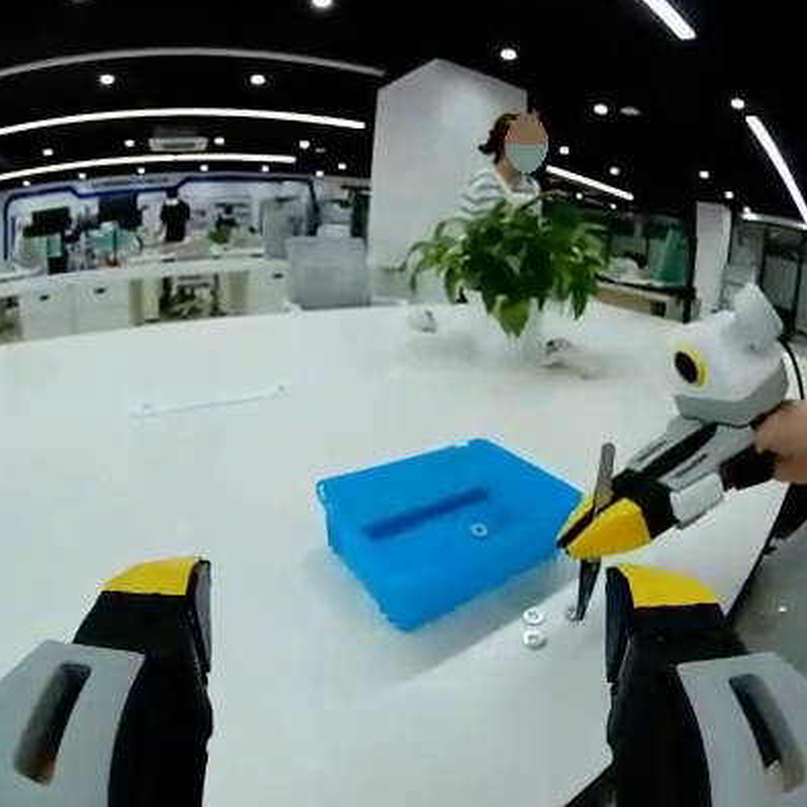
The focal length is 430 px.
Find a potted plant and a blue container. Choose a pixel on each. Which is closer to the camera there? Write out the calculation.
Potted plant: pixel (518, 257), depth ~ 70.7 cm
Blue container: pixel (437, 526), depth ~ 33.4 cm
Compare the depths: 33.4 < 70.7
Answer: blue container
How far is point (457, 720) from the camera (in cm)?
16.8
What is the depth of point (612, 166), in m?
4.46
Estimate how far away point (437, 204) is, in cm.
302.5
